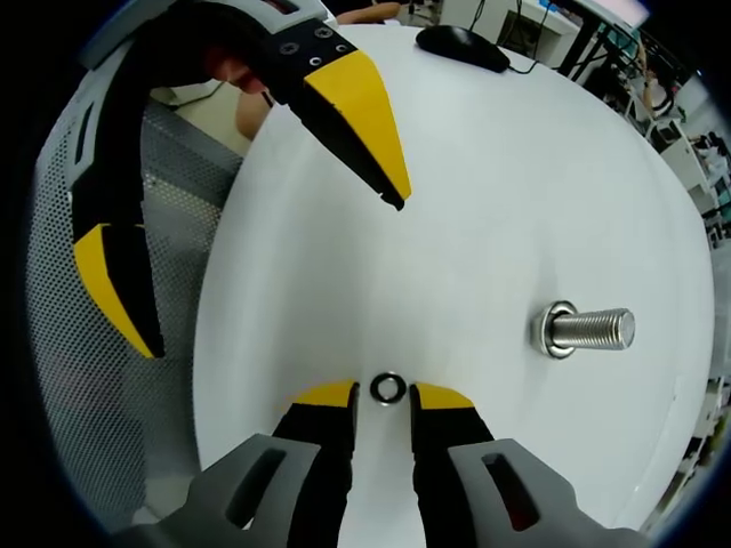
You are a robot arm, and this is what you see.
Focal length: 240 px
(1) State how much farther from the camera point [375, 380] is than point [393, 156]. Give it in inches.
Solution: Something like 2.3 inches.
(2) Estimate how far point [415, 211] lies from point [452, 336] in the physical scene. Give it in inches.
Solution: Straight line: 3.0 inches.
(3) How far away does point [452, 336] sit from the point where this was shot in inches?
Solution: Maybe 5.0 inches.
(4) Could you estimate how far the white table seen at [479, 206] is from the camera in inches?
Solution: About 5.5 inches from the camera.
